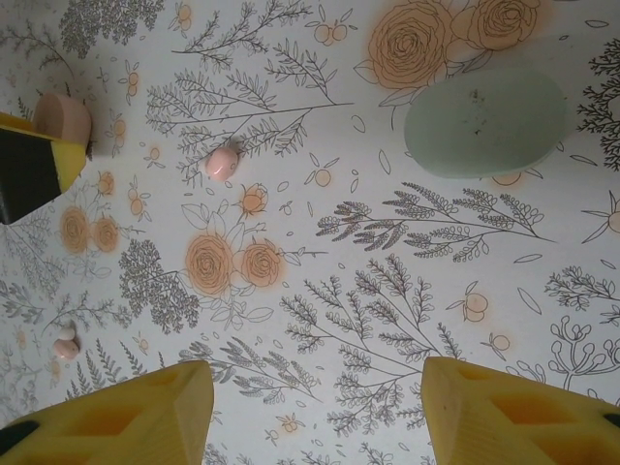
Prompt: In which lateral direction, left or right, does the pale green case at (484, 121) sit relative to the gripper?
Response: right

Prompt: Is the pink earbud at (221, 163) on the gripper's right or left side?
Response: left

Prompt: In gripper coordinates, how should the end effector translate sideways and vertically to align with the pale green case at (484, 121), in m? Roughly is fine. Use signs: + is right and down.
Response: (0.07, -0.05)

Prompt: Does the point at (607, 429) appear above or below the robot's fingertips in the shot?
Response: below

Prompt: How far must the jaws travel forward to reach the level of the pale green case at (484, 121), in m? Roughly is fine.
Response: 0.08

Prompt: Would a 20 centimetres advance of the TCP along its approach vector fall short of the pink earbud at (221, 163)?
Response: no

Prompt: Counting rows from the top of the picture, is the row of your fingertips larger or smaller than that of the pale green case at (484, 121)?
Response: larger

